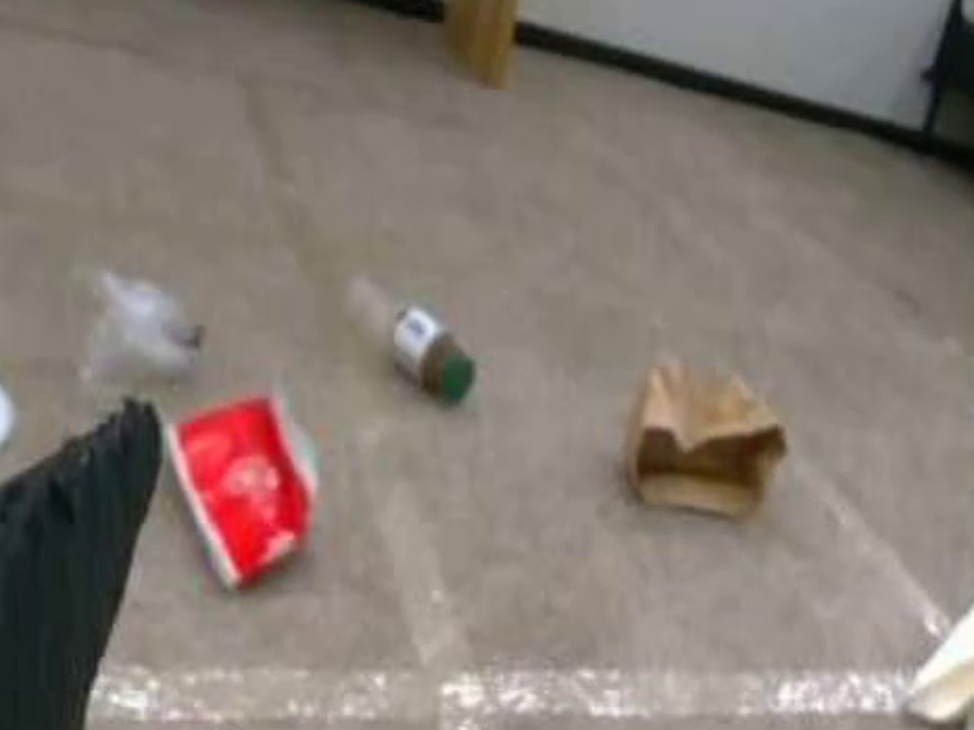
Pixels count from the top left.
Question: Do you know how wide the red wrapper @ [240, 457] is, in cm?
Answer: around 10.0 centimeters

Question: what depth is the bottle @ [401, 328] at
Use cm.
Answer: around 109.9 centimeters

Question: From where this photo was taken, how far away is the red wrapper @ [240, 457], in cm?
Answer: around 84.3 centimeters

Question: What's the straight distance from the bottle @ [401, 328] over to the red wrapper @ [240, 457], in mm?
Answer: around 297 millimeters

